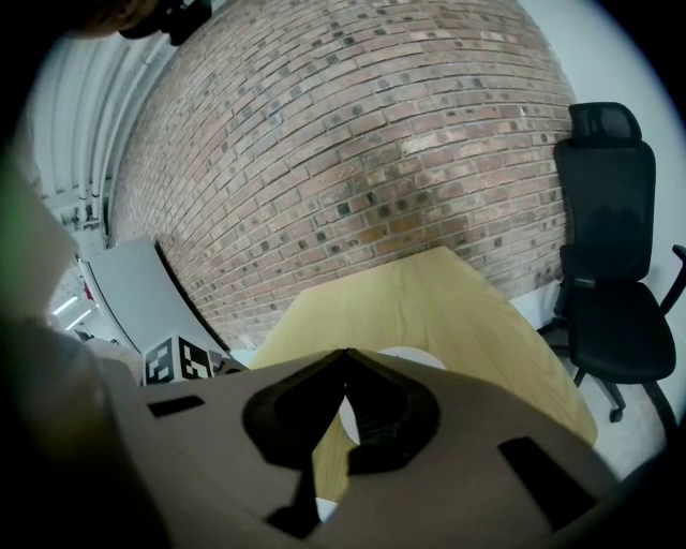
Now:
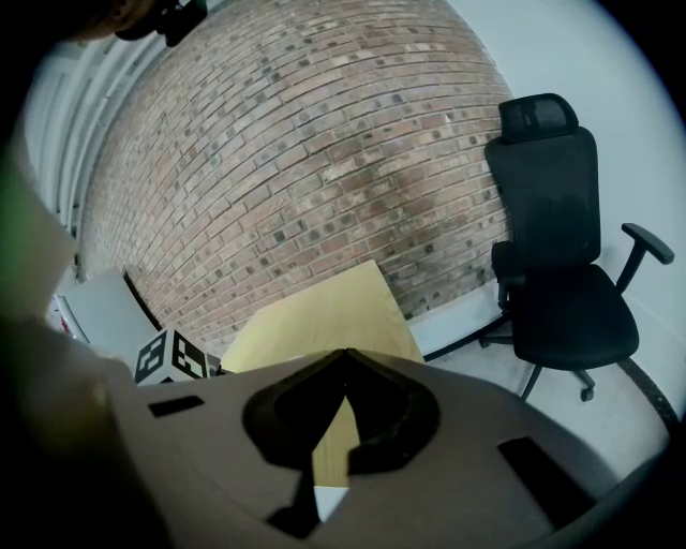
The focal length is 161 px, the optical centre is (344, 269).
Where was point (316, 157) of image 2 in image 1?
[396, 126]
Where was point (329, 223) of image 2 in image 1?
[403, 200]
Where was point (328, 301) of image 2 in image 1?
[405, 285]
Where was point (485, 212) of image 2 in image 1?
[549, 213]
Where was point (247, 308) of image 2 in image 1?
[291, 286]
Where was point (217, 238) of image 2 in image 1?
[268, 206]
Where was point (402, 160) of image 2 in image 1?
[483, 144]
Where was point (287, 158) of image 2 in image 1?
[363, 123]
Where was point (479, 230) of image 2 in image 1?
[543, 230]
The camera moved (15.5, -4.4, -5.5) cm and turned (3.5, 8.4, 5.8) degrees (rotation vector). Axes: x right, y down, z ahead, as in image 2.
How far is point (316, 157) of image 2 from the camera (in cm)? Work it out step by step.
Same point in image 1: (396, 126)
Lens distortion: too large to triangulate
Estimated depth ≈ 50.0 cm
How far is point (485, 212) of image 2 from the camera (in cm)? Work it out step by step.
Same point in image 1: (549, 213)
Lens distortion: too large to triangulate
Estimated depth ≈ 56.4 cm
